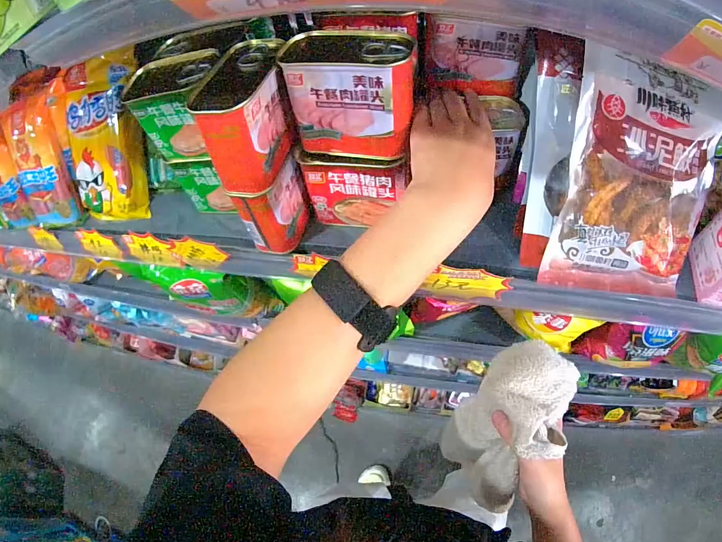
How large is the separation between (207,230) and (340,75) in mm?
247

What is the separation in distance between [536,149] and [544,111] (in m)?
0.036

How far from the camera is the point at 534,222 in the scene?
337mm

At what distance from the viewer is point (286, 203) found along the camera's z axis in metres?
0.348

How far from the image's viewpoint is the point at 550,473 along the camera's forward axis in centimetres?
27.9

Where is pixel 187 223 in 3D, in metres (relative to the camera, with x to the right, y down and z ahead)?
(-0.207, -0.058, 0.431)

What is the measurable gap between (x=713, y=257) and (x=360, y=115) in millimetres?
368

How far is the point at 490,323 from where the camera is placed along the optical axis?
56.5 cm

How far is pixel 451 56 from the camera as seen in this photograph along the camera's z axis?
31.4cm

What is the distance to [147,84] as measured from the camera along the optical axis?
280 millimetres

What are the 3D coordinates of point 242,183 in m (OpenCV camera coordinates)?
(-0.096, -0.070, 0.300)

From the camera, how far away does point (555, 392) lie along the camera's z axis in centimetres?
28.8

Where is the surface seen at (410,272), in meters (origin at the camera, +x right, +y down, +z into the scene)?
(0.032, 0.001, 0.249)

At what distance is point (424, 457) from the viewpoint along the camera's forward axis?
116.1 cm

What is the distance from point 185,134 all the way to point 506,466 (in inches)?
16.49

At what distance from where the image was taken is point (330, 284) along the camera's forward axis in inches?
9.62

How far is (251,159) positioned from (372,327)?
0.153 metres

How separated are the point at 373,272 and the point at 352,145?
0.121 m
